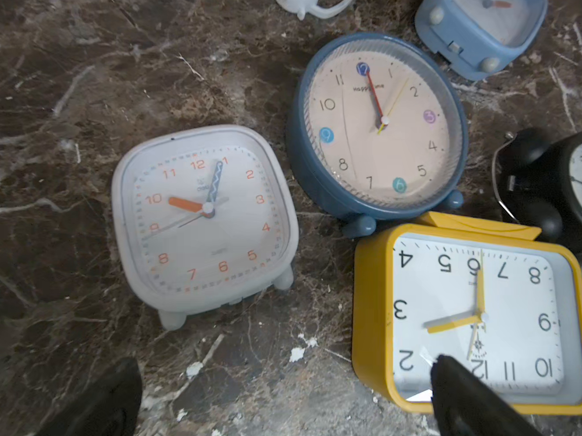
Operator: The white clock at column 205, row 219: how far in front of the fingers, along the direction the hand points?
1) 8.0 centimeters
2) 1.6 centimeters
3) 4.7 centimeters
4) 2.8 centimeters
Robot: 1
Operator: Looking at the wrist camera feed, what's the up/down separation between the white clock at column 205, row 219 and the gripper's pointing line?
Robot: up: 0.9 centimeters
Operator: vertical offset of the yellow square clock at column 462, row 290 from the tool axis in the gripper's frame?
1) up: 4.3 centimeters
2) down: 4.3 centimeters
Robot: 2
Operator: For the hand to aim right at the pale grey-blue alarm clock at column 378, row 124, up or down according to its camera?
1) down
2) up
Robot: 2
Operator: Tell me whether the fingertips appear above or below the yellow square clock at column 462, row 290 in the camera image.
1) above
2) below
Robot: 2
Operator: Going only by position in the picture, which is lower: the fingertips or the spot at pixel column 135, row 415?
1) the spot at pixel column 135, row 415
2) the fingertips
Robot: 1
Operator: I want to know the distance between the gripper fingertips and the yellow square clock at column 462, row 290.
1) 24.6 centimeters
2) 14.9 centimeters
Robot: 2
